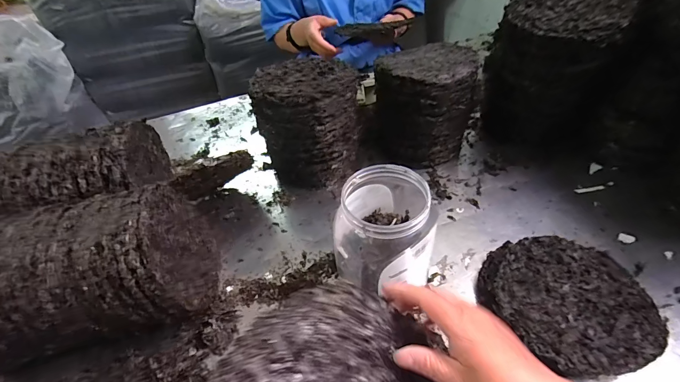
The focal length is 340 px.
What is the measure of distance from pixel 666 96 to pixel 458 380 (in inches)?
24.69

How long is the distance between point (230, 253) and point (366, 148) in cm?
38.7

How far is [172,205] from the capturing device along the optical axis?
1.785ft

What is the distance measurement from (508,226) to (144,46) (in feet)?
6.47

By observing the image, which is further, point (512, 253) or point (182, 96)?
point (182, 96)

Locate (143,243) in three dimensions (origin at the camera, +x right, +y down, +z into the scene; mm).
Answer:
(-256, 68, 438)

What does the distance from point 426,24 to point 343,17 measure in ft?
3.78

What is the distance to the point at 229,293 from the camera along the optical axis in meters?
0.57

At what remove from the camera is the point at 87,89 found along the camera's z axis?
180.0 centimetres

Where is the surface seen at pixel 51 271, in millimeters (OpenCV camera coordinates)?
(-359, 101, 418)

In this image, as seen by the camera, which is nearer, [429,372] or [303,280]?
[429,372]

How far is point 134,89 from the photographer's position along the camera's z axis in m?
1.91

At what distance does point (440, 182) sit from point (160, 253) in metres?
0.54

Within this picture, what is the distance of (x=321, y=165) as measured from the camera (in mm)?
679

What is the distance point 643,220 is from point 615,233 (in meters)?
0.07

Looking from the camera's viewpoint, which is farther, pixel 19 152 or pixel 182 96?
pixel 182 96

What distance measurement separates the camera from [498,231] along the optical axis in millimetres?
608

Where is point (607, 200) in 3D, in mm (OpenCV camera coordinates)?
(519, 18, 652)

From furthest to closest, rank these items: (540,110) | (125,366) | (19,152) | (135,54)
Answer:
1. (135,54)
2. (540,110)
3. (19,152)
4. (125,366)

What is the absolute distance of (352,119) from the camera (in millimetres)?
683

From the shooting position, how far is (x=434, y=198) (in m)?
0.69

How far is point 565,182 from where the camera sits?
685 millimetres

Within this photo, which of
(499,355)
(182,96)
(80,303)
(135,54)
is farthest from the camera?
(182,96)
